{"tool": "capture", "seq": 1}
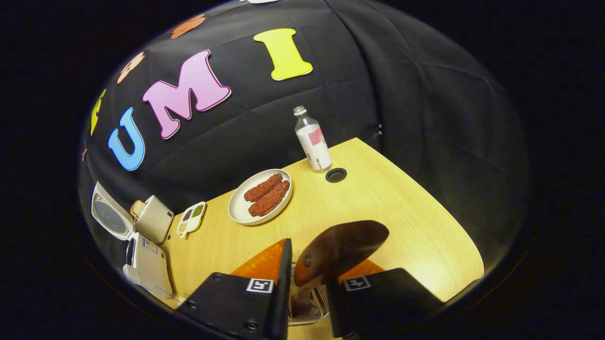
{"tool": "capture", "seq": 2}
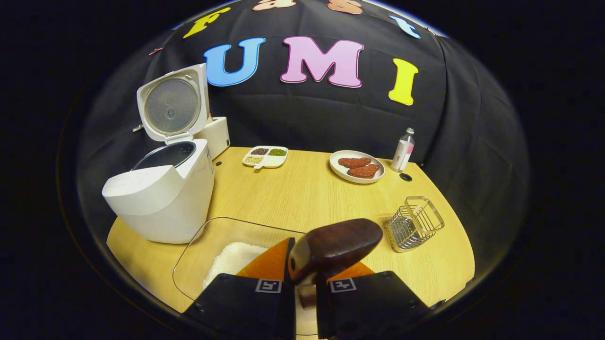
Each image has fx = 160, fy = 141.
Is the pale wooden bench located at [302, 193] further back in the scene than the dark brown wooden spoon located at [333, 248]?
yep

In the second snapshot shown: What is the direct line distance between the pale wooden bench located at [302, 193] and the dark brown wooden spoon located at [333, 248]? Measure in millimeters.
359 mm

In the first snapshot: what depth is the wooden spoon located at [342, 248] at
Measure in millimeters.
58 mm

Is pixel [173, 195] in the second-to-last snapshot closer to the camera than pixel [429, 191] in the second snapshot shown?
nope

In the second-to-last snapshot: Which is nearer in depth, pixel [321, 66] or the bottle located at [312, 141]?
the bottle located at [312, 141]

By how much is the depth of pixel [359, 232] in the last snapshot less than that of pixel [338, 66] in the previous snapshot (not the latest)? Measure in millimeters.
450 mm

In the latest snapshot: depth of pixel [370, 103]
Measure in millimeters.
627 mm

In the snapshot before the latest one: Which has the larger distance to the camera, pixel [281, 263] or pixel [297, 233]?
pixel [297, 233]

